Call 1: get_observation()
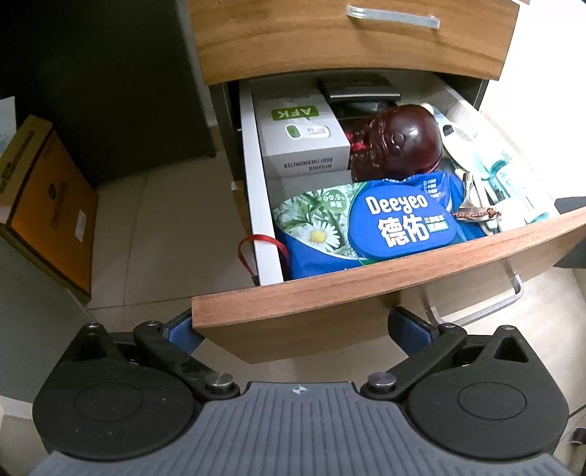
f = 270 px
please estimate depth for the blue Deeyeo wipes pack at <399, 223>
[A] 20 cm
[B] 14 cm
[A] 20 cm
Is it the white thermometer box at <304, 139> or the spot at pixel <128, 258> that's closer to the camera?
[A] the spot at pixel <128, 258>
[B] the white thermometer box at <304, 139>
[B] the white thermometer box at <304, 139>
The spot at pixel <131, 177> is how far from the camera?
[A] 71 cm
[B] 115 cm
[A] 71 cm
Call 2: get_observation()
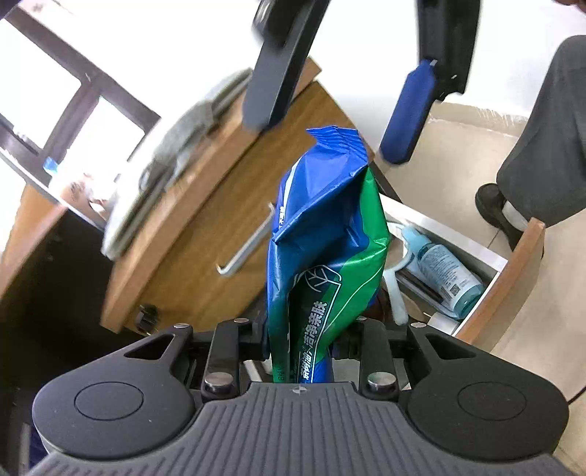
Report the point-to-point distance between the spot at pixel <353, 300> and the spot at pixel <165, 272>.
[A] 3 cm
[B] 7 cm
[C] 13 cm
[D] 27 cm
[D] 27 cm
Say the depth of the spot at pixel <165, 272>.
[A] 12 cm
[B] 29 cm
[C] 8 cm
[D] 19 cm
[B] 29 cm
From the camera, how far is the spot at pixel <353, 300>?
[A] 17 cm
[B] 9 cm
[B] 9 cm
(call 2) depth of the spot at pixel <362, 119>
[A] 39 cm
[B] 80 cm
[B] 80 cm
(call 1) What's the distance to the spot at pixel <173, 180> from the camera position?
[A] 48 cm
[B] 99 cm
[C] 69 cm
[C] 69 cm
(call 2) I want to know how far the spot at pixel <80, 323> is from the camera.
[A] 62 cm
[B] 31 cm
[A] 62 cm
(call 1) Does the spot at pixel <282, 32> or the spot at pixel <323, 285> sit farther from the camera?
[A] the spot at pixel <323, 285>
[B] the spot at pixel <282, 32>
[B] the spot at pixel <282, 32>
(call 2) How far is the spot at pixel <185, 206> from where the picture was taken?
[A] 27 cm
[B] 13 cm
[A] 27 cm
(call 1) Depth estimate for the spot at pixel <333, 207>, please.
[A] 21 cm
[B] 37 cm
[A] 21 cm
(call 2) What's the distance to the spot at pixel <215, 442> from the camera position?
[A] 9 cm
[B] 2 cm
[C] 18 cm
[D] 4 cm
[D] 4 cm
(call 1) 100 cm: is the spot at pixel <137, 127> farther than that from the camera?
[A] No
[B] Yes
[A] No
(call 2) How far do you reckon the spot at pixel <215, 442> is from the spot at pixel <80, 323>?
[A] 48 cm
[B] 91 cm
[B] 91 cm
